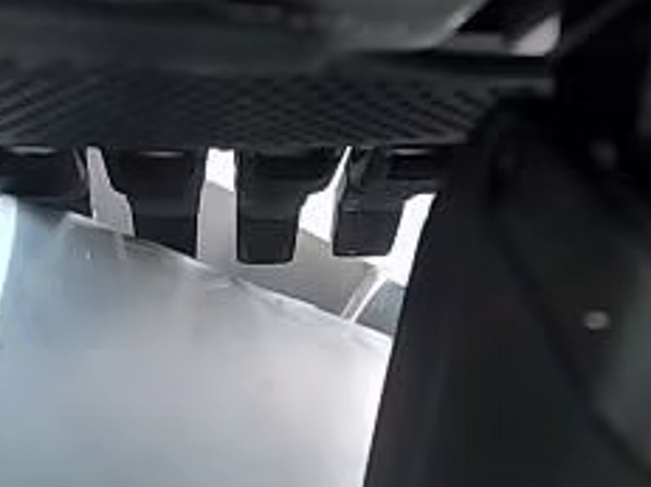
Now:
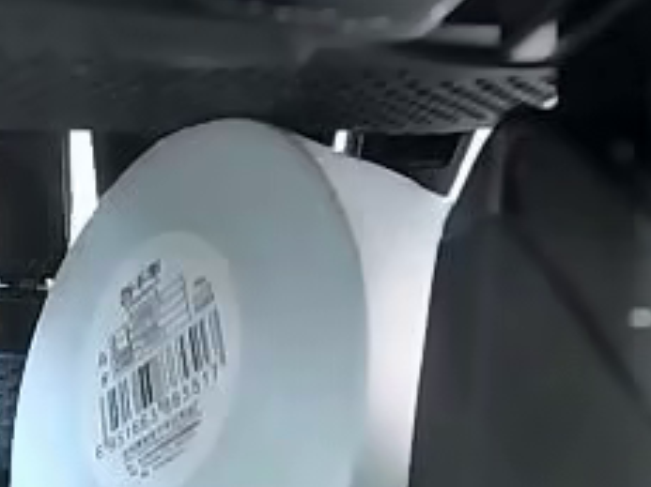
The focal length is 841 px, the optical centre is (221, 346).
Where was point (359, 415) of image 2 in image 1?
moved
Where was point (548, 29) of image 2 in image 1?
on the gripper
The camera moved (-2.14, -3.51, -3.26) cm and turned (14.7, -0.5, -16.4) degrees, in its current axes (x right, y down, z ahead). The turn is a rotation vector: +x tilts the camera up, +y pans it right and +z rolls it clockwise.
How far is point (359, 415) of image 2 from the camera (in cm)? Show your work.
In image 1: it moved, so can't triangulate
Depth by eye: about 7.0 cm
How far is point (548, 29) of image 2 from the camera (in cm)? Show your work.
In image 1: it moves with the camera, so can't triangulate
Depth by eye: about 6.2 cm
